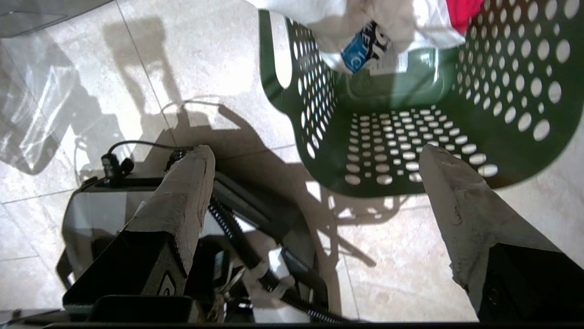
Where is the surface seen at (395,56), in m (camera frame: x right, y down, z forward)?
(0.202, -0.216, 0.578)

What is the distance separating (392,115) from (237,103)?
340 millimetres

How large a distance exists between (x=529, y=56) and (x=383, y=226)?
47.5 centimetres

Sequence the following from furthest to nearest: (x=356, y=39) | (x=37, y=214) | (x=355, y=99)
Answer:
(x=37, y=214), (x=355, y=99), (x=356, y=39)

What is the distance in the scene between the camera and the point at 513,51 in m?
0.373

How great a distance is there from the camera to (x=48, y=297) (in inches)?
44.63

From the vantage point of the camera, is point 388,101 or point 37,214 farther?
point 37,214

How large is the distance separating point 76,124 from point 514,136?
0.953 metres

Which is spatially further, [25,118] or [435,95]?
[25,118]

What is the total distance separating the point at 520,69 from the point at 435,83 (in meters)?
0.225

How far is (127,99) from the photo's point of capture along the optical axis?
2.368 feet

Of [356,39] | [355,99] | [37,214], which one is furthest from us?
[37,214]

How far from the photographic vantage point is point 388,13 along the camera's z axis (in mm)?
449

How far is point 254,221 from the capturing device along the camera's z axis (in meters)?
0.498

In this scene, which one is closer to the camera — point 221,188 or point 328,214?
point 221,188

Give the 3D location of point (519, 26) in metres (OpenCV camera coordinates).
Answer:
(0.279, -0.171, 0.357)

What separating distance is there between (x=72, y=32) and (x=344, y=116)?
657mm

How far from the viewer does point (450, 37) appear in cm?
44.5

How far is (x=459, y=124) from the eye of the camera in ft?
1.547

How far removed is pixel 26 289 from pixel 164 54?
3.816ft

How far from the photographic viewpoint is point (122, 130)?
29.91 inches

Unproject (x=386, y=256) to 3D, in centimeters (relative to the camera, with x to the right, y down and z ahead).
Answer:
(24.1, 23.4, 75.7)

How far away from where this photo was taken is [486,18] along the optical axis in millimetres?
422
